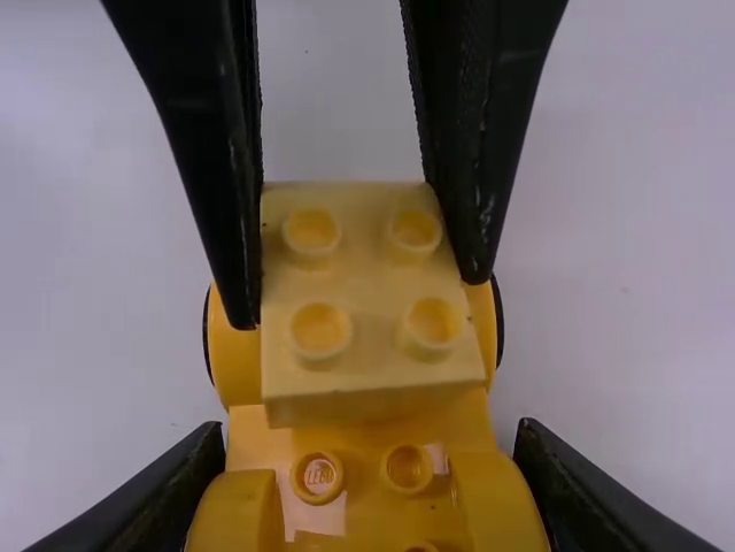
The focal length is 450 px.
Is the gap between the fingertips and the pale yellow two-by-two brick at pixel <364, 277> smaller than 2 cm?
No.
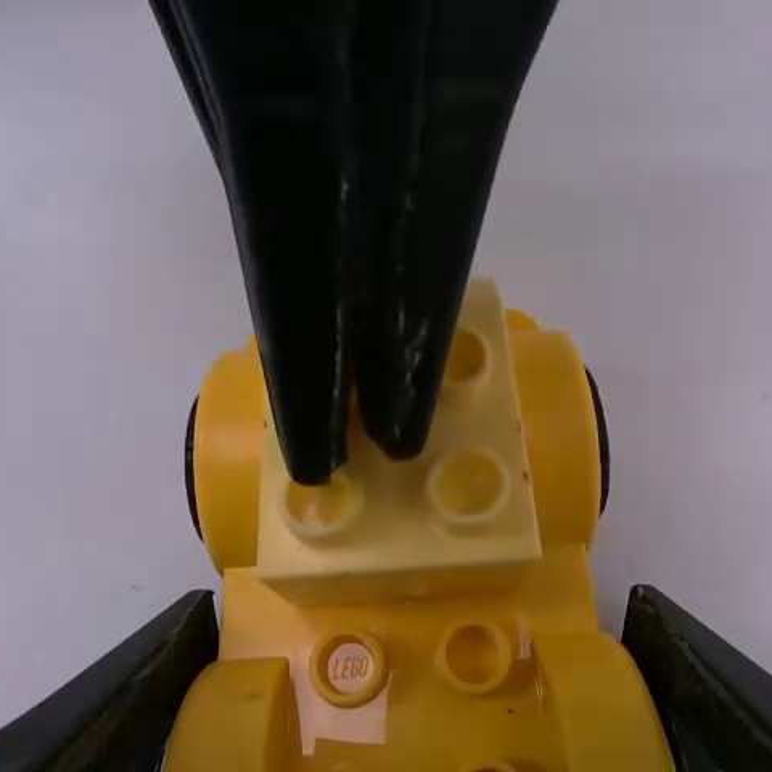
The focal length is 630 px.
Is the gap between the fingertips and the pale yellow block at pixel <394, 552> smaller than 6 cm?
Yes.
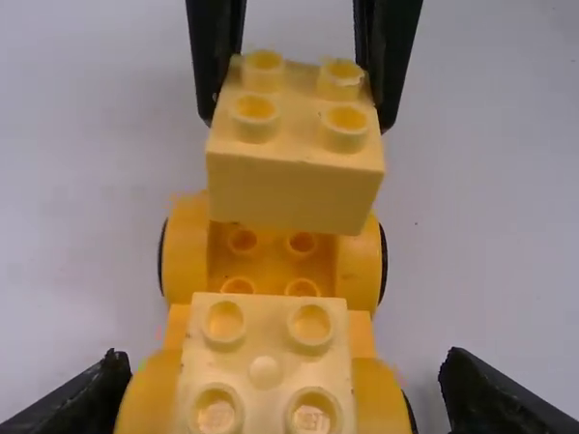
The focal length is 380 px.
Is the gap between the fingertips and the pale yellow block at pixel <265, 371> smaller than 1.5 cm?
No.
